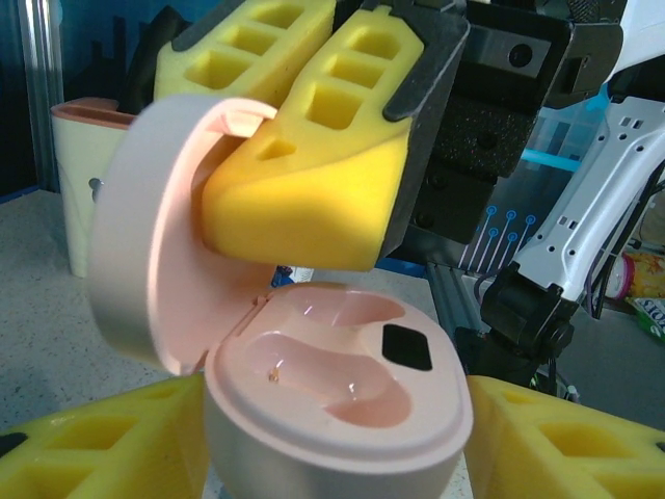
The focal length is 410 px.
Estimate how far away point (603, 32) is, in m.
0.19
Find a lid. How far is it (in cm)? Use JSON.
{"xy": [135, 250], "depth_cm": 5.2}
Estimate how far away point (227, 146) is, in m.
0.07
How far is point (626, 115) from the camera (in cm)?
37.1
